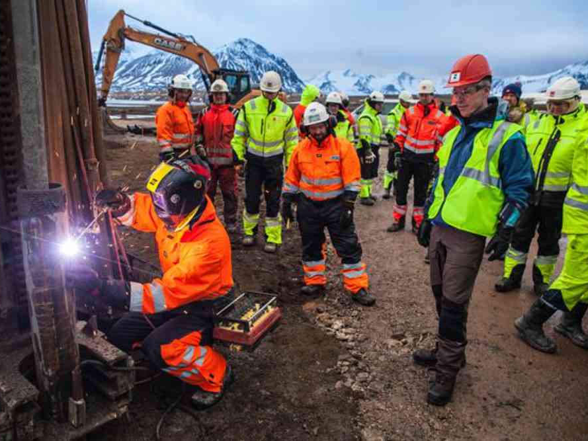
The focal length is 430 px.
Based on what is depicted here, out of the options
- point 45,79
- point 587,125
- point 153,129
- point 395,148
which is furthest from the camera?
point 153,129

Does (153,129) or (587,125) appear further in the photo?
(153,129)

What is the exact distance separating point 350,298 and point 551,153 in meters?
2.74

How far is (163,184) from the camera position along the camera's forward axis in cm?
290

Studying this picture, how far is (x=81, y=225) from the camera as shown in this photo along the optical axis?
10.1 feet

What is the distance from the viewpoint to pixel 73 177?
289 cm

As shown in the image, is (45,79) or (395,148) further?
(395,148)

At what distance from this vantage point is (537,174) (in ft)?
15.8

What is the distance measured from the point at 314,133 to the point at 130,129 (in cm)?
1392

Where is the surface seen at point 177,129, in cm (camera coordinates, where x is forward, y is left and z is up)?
(716, 193, 151)

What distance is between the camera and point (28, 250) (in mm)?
2083

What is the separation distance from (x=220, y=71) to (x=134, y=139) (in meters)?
4.98

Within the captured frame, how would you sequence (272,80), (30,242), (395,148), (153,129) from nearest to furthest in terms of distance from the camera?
(30,242) < (272,80) < (395,148) < (153,129)

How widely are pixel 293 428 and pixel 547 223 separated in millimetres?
3724

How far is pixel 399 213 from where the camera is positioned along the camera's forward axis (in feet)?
25.2

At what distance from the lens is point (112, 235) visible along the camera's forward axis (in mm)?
3382

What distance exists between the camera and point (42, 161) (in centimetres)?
205

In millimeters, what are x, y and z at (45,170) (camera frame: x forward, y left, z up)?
(2072, 1195, 242)

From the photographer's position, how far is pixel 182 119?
7.11 meters

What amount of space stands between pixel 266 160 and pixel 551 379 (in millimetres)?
4342

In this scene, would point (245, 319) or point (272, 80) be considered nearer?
point (245, 319)

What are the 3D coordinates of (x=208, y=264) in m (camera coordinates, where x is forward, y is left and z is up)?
(3.00, 0.59, -0.30)

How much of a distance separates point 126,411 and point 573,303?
12.5 ft
